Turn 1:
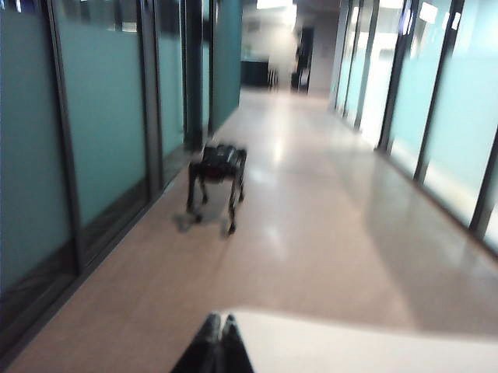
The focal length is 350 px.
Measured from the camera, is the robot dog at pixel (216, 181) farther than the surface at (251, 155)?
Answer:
no
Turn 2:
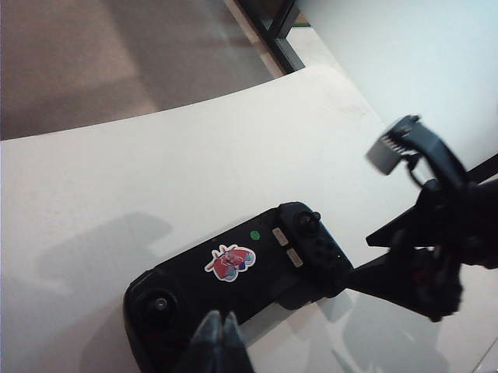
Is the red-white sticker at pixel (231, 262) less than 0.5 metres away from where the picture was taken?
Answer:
yes
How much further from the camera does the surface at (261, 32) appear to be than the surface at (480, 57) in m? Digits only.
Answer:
0.72
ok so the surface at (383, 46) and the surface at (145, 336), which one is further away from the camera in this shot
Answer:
surface at (383, 46)
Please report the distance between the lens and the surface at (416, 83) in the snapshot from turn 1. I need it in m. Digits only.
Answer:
3.18
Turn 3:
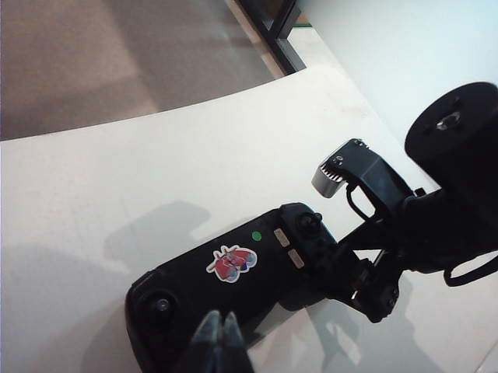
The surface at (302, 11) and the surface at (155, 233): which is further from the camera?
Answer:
surface at (302, 11)
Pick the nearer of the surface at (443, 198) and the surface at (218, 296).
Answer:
surface at (443, 198)
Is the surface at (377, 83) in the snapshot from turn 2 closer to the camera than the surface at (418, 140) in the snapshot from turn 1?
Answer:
yes
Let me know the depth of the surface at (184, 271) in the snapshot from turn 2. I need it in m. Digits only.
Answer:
0.31
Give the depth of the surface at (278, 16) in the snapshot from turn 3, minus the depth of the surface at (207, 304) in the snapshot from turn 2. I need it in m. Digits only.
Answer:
1.28
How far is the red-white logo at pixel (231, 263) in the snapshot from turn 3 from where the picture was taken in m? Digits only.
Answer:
0.33
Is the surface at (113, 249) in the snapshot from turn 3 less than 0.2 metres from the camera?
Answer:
no
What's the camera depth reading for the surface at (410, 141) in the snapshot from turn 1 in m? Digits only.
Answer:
3.23
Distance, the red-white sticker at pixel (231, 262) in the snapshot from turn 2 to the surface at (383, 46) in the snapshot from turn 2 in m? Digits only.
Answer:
1.12
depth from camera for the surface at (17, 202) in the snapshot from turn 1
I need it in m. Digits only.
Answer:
1.19
